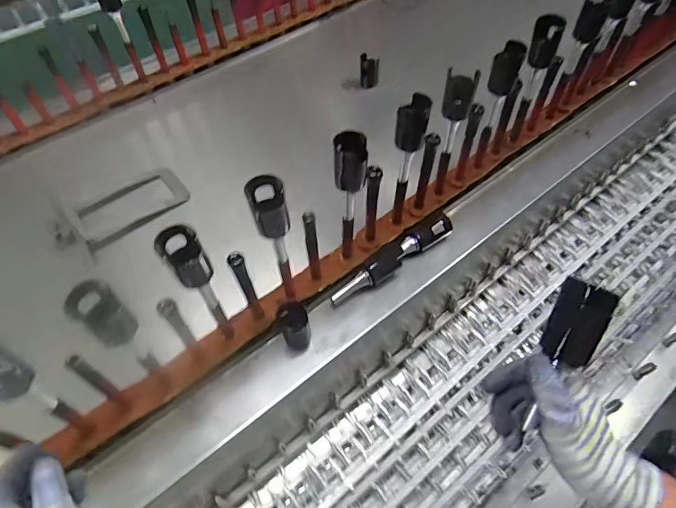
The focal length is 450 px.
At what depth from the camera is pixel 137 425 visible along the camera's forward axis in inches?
23.20

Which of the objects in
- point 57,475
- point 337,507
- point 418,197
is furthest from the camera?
point 418,197

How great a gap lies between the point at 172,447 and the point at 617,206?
951 mm

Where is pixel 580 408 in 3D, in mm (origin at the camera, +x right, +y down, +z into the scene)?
(198, 126, 366)

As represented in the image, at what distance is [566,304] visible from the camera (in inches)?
14.17

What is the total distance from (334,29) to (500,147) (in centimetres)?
63.7

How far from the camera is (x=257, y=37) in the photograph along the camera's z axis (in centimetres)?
106.3

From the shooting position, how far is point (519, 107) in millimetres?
756

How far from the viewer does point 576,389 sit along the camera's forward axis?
37.2 centimetres

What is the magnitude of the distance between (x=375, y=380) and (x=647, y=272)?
0.589m

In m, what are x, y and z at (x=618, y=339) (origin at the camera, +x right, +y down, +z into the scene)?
(0.484, 0.147, 0.775)

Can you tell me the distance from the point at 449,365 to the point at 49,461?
572 millimetres

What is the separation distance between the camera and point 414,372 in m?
0.765

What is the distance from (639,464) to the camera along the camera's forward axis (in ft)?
1.167

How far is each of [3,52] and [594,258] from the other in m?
1.158

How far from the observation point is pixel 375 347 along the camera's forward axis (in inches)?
30.92

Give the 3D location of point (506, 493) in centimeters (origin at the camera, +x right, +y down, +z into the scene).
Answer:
(25.8, 36.7, 68.9)

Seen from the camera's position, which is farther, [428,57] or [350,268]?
[428,57]

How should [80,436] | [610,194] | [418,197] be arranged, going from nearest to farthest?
[80,436], [418,197], [610,194]

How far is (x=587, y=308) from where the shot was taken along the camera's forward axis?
13.96 inches

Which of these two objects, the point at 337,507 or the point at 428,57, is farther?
the point at 428,57

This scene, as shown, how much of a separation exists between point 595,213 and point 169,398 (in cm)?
88.1
